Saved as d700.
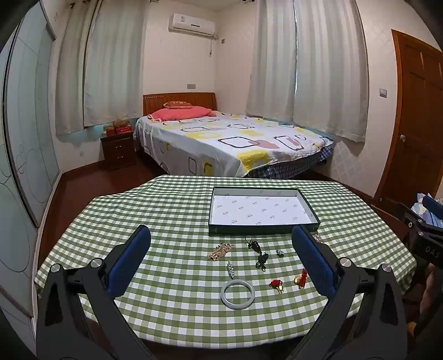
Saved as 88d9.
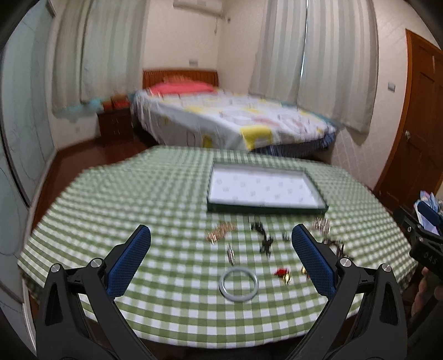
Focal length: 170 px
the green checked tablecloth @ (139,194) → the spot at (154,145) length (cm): 164
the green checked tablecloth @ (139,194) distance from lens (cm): 43
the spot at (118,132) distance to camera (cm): 185
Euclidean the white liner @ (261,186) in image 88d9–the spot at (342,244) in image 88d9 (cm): 30
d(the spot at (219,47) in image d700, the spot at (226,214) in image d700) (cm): 322
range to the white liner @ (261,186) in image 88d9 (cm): 51
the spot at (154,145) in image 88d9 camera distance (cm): 191
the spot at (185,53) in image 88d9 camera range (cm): 219
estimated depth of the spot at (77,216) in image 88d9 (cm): 32
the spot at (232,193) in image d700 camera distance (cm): 63
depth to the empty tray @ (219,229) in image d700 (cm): 44
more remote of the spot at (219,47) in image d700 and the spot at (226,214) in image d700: spot at (219,47) in image d700
